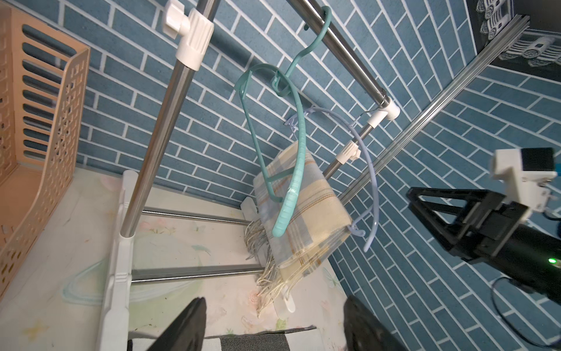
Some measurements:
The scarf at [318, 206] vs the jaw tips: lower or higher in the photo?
higher
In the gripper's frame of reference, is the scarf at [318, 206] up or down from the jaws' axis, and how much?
0.127 m down
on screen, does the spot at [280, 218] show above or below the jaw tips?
above
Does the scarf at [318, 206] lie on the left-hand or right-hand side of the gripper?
right
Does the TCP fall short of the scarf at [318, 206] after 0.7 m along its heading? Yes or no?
no
